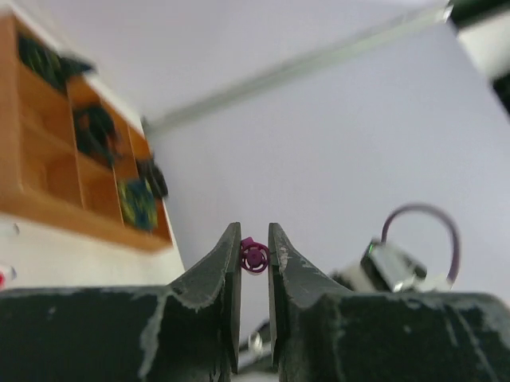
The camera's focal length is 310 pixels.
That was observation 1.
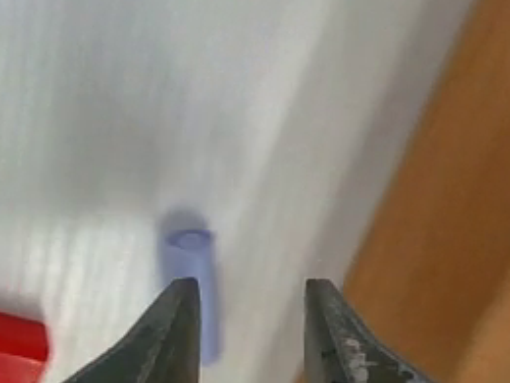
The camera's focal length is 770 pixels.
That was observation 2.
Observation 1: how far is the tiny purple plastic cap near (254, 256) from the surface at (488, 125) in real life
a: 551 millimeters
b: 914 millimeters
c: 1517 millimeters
b
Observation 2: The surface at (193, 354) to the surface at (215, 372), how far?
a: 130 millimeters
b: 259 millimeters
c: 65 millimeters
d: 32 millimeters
c
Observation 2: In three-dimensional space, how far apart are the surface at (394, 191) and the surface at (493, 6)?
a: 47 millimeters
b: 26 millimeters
a
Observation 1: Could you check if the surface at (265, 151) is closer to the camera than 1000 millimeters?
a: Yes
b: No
a
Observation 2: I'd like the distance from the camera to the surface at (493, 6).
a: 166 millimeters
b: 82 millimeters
a
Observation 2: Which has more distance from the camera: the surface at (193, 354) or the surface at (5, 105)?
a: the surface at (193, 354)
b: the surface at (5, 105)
b
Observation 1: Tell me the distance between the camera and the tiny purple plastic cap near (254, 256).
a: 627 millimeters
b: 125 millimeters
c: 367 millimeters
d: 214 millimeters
b
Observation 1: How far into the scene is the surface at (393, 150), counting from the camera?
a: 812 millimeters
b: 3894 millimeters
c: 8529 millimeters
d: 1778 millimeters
a
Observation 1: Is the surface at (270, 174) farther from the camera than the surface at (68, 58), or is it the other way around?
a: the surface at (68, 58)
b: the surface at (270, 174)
b
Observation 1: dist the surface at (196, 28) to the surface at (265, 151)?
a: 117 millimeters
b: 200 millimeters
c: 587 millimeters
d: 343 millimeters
d
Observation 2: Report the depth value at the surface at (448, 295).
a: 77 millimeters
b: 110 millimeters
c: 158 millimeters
c
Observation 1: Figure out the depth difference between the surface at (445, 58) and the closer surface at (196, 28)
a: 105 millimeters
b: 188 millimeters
b
